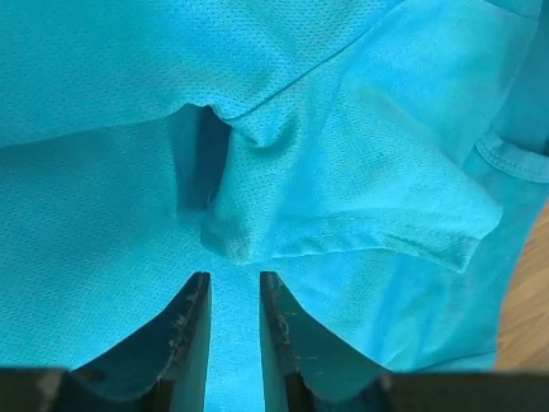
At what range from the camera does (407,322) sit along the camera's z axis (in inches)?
10.19

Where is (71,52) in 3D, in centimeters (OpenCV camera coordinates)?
(-5.3, -4.0, 12.6)

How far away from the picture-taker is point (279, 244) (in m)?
0.187

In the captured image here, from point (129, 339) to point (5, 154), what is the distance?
7.3 cm

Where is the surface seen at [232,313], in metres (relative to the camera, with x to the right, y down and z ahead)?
(-0.017, 0.042, 0.194)

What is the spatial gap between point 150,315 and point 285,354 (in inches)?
3.88

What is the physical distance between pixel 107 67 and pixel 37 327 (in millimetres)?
82

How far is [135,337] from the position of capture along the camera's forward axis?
0.091 meters

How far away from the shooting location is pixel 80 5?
124 millimetres

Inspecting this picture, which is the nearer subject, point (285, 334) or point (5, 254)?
point (285, 334)

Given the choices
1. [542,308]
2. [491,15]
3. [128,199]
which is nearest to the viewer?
[128,199]

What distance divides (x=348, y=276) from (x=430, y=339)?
8.5 centimetres

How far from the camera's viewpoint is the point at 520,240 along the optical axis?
290 millimetres

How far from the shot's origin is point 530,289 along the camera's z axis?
0.346 meters

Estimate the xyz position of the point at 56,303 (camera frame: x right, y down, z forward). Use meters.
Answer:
(-0.068, 0.030, 0.149)

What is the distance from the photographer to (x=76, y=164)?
5.62 inches

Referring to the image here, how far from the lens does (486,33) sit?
0.213m

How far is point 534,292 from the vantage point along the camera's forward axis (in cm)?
35.0

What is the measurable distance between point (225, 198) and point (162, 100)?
37 millimetres

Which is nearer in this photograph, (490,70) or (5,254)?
(5,254)

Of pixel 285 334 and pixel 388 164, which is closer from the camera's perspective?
pixel 285 334

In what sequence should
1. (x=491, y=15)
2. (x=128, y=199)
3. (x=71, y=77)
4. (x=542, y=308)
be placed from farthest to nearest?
(x=542, y=308)
(x=491, y=15)
(x=128, y=199)
(x=71, y=77)

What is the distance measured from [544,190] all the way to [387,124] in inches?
5.53
